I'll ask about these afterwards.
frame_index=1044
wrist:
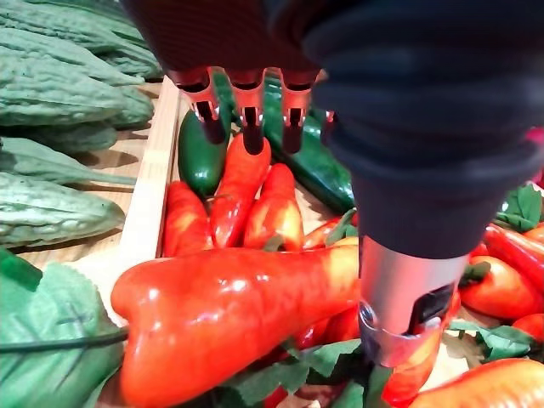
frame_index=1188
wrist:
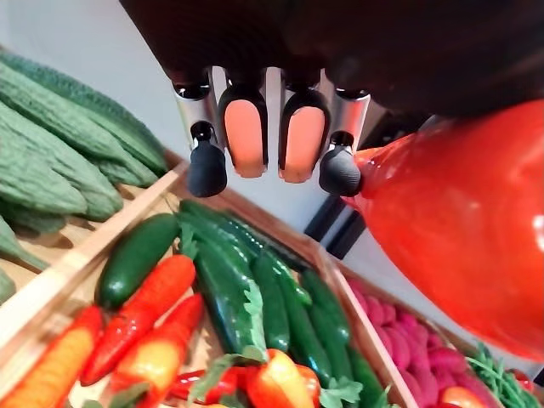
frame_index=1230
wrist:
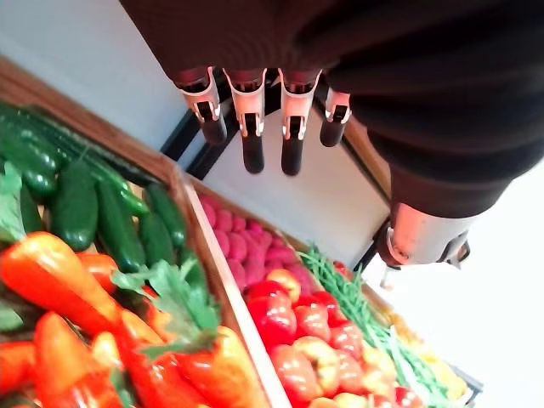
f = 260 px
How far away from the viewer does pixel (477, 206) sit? around 11.6 cm
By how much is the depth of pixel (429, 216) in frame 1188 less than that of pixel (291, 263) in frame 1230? 47.6 cm
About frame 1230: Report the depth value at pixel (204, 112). around 16.0 cm
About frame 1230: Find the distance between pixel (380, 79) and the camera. around 6.3 cm
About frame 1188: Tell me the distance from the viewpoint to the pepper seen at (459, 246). around 5.6 cm
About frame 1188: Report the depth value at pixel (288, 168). around 10.4 cm
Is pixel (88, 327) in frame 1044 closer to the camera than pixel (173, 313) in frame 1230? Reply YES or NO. YES
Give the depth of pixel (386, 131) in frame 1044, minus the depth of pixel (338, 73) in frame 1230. -2.4 cm
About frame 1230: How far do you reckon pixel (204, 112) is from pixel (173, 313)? around 12.3 cm
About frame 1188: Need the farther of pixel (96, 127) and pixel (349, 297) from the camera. pixel (349, 297)
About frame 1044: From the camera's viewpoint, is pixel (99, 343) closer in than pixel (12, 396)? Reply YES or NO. NO
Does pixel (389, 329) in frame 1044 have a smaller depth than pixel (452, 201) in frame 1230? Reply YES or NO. YES
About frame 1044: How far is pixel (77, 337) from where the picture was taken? around 8.7 cm
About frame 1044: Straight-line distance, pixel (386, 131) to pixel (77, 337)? around 11.3 cm
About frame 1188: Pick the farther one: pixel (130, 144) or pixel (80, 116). pixel (130, 144)
